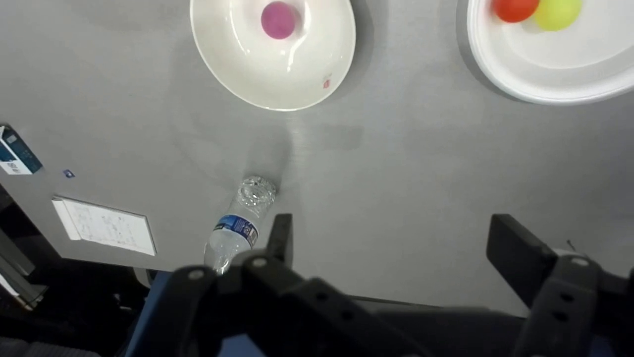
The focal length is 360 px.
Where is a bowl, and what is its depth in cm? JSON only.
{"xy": [277, 82], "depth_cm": 44.7}
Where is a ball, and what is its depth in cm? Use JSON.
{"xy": [277, 20], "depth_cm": 39.9}
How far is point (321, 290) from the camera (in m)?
0.095
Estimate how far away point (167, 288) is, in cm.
10.3
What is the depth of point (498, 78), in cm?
40.6
